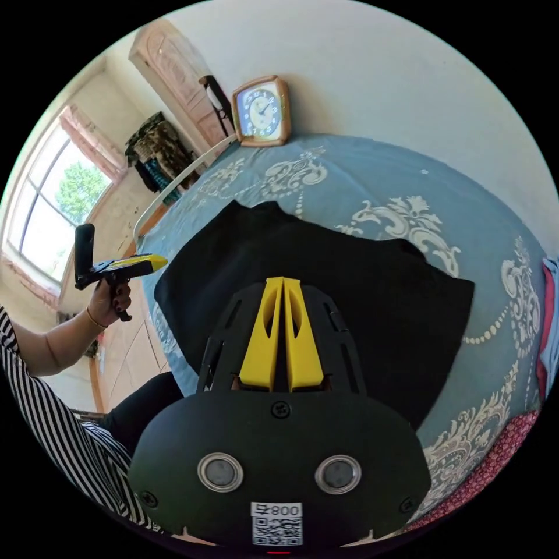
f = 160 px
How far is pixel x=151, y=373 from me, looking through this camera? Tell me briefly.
Pixel x=151, y=373 is at a depth of 0.917m.
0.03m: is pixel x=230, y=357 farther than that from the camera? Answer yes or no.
yes
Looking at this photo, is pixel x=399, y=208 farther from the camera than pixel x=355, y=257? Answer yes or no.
yes
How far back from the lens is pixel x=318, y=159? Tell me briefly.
Measured from the camera, pixel x=318, y=159 is 0.394m away.
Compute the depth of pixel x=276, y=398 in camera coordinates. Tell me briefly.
The distance between the lens and pixel x=276, y=398 is 0.047m.
